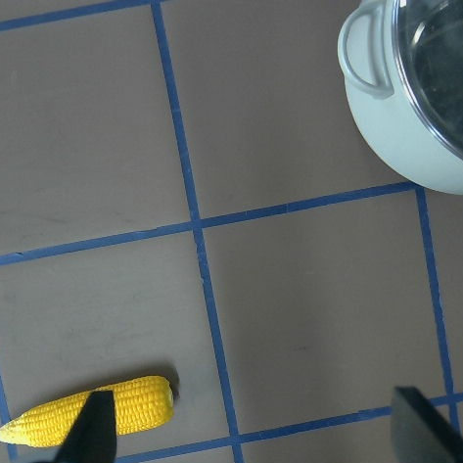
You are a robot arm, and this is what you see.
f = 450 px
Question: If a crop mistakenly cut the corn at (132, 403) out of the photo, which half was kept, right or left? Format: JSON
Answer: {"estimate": "right"}

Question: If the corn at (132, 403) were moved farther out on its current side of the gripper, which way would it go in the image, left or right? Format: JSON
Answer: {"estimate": "left"}

